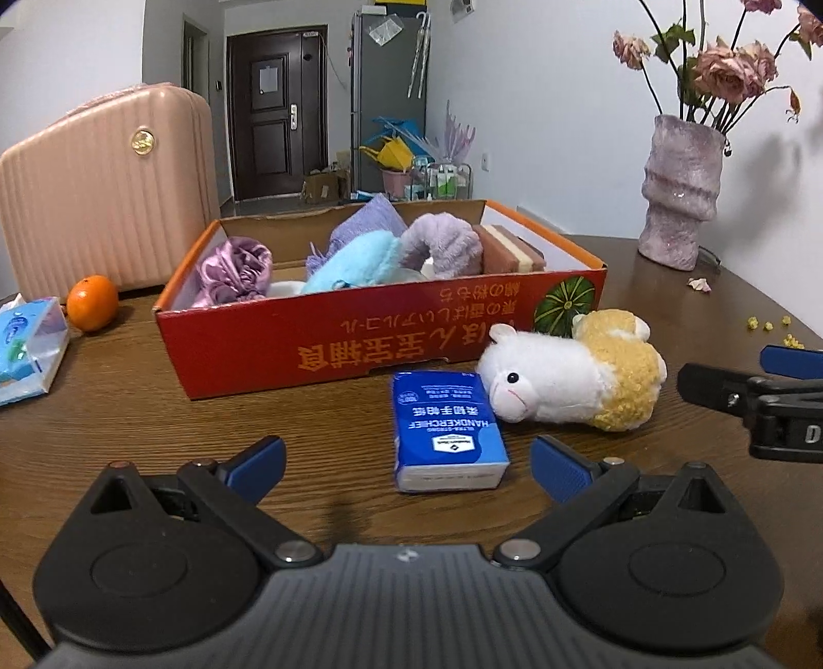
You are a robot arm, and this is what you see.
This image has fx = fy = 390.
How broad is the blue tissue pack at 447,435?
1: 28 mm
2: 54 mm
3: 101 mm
2
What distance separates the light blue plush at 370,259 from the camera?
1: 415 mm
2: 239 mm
2
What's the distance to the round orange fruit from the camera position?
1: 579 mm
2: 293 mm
2
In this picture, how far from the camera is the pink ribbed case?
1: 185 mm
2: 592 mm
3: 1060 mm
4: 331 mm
4
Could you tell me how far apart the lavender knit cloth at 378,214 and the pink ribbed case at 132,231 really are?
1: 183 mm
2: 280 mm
2
